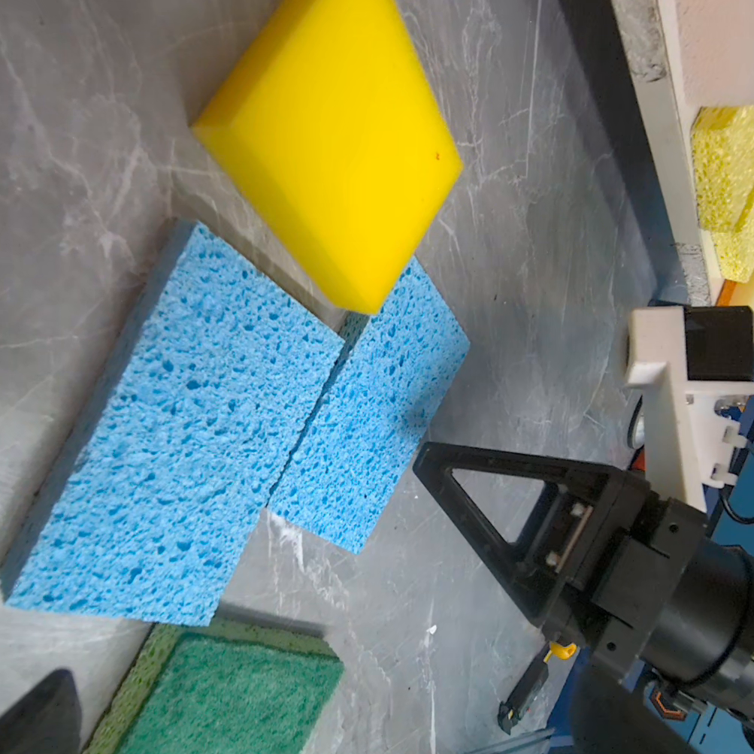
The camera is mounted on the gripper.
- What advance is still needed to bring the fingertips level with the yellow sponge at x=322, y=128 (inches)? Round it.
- 5 in
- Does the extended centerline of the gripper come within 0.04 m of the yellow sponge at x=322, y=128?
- No
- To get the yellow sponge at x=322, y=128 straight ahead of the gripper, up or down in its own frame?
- Up
